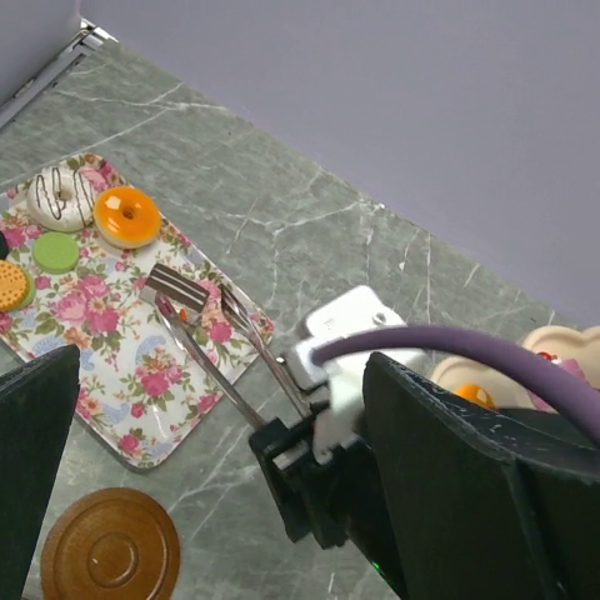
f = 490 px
how much distance between gripper fingers and the brown layered slice at (179, 288)
A. 0.653 m
B. 2.176 m
C. 0.358 m
D. 1.192 m
-> C
